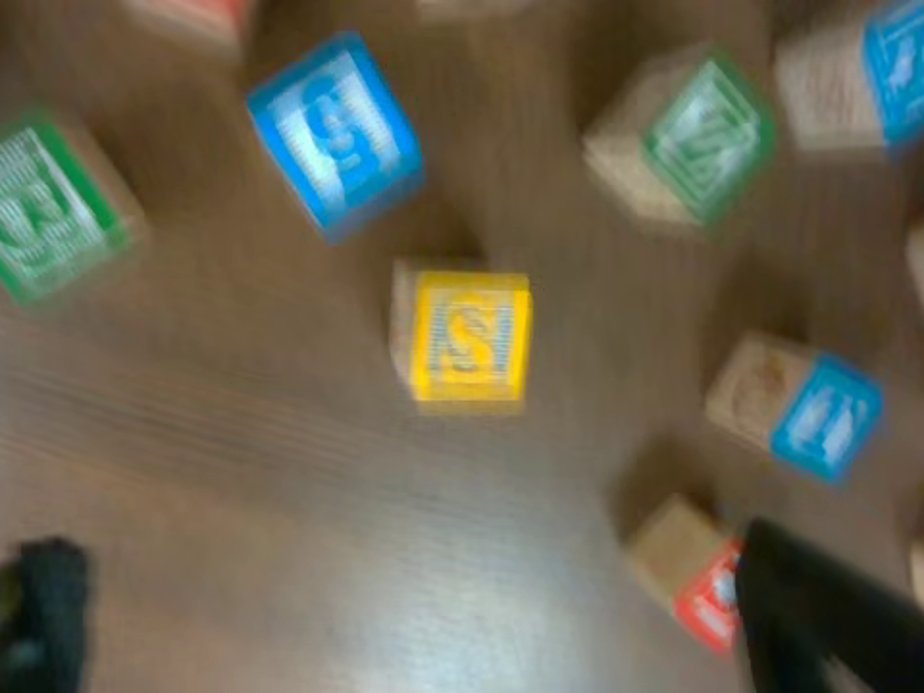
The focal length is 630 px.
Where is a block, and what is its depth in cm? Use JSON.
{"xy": [333, 128], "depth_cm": 14.3}
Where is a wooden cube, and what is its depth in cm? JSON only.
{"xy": [684, 555], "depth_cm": 20.6}
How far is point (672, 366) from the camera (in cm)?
21.0
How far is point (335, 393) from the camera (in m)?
0.192
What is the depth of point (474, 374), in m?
0.165
